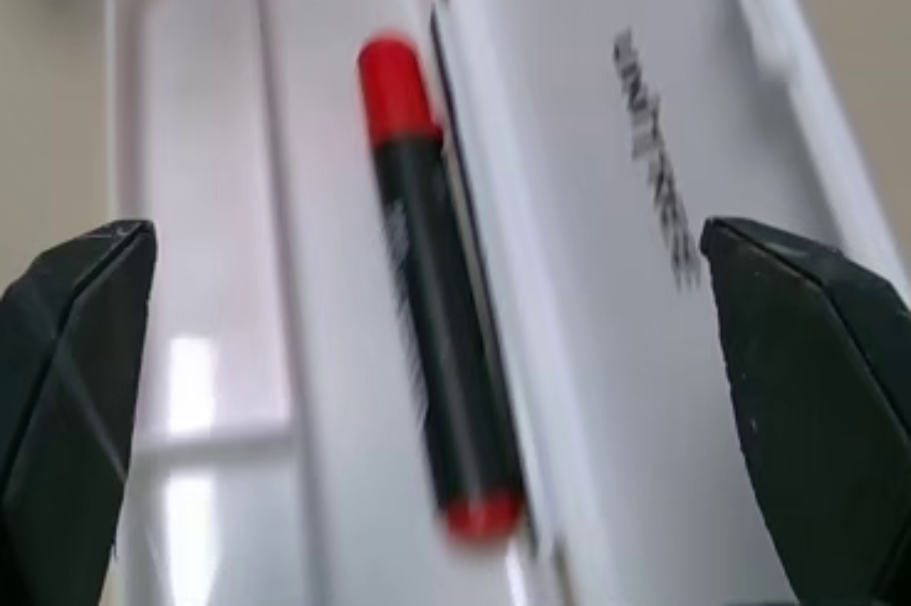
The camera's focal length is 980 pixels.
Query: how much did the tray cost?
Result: can't tell from the photo
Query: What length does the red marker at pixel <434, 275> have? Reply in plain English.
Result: The length of the red marker at pixel <434, 275> is about 0.121 meters.
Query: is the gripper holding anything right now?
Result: No, the jaws are open and don't appear to be gripping anything.
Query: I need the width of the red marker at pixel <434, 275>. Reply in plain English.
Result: For the red marker at pixel <434, 275>, the width is 0.016 meters.
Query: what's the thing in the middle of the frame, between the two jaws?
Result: It's a marker with a black body and a red cap.
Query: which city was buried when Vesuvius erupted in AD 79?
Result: Pompeii was buried, along with nearby towns like Herculaneum.
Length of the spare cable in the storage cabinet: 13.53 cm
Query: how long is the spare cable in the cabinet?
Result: 13.53 cm
